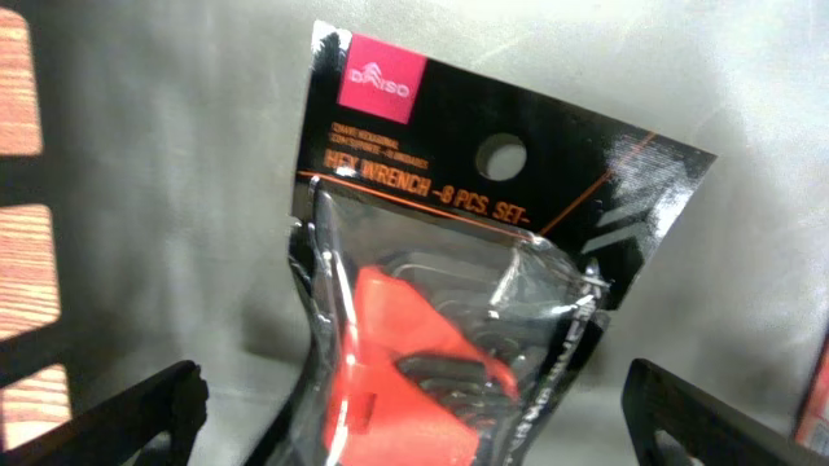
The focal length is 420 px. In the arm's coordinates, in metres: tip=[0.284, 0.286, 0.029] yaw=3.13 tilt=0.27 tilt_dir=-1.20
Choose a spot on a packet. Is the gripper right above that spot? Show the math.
Packet: at (468, 263)
Spot straight below the gripper: (411, 382)
Error right in the image ≈ 0.012 m
Error up in the image ≈ 0.025 m
Image right, in the arm's axes = (cos(yaw), sin(yaw)) = (cos(3.13), sin(3.13)) = (-1.000, 0.012)
Image up, in the arm's axes = (-sin(yaw), cos(yaw)) = (-0.012, -1.000)
Move = error right · image right + error up · image up = 0.012 · (-1.000, 0.012) + 0.025 · (-0.012, -1.000) = (-0.012, -0.025) m
New position = tip + move = (0.284, 0.286) + (-0.012, -0.025) = (0.272, 0.261) m
Length of the move = √((-0.012)² + (-0.025)²) = 0.028 m
Lined up (within 0.02 m)? 0.028 ≥ 0.02, so no
